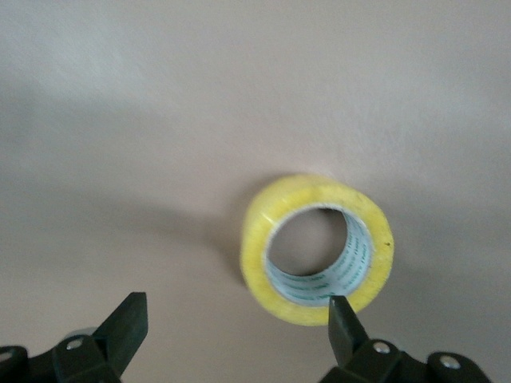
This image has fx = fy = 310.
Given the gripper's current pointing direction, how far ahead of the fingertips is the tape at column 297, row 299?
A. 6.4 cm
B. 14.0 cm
A.
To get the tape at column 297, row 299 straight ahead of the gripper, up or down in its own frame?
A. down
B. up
A.
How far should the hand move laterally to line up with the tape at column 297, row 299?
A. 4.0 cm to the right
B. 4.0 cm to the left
A.
